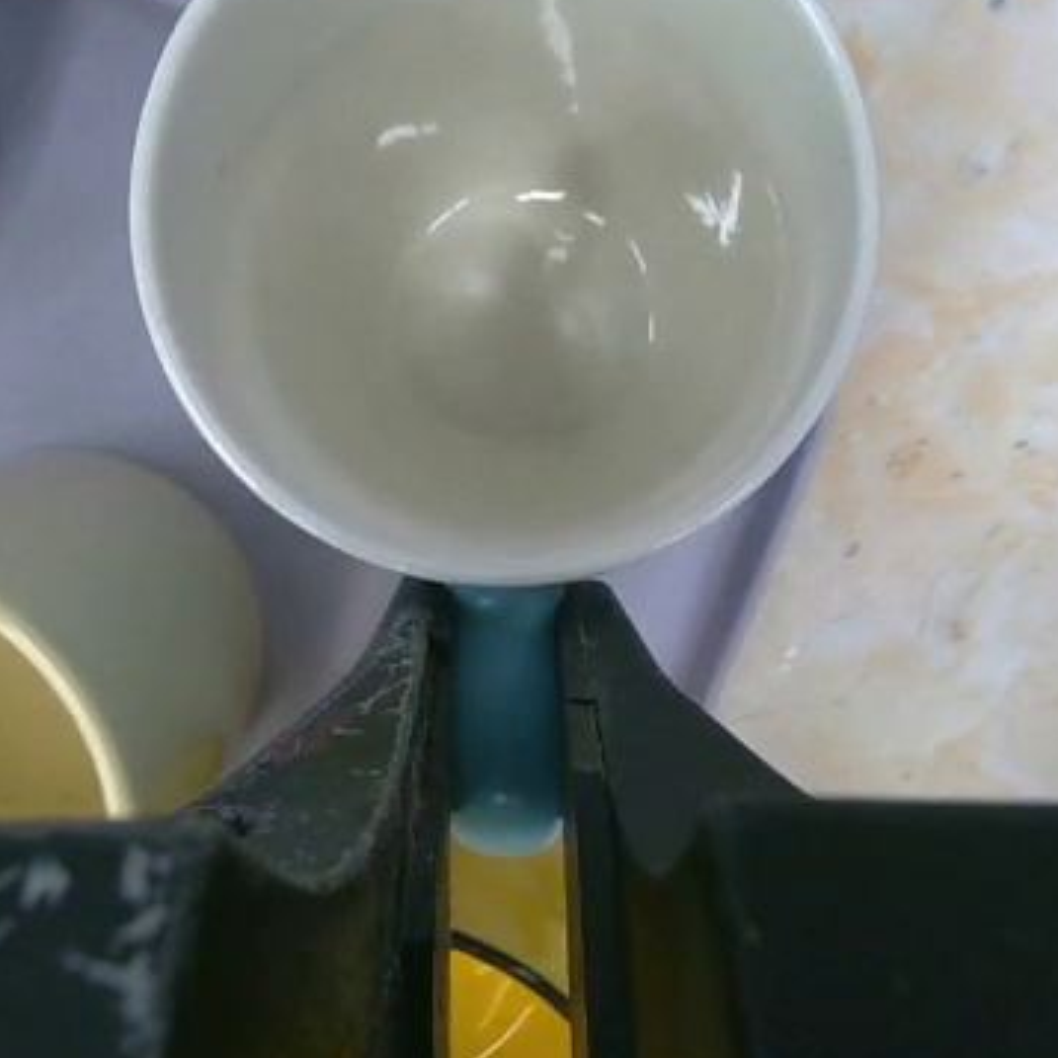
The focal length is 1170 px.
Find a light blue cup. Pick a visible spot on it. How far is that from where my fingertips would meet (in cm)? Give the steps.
Where the fingertips would meet: pixel (524, 597), depth ≈ 14.9 cm
Light blue cup: pixel (502, 197), depth ≈ 16.1 cm
Forward = object depth − fingertip depth = 16.1 − 14.9 = 1.2 cm
Right of the fingertips ≈ -0.3 cm
Down from the fingertips ≈ -5.4 cm
Straight-line distance = √(forward² + right² + down²) = √(1.2² + (-0.3)² + (-5.4)²) = 5.5 cm
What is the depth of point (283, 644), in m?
0.243
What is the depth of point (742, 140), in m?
0.145
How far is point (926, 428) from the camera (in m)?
0.249
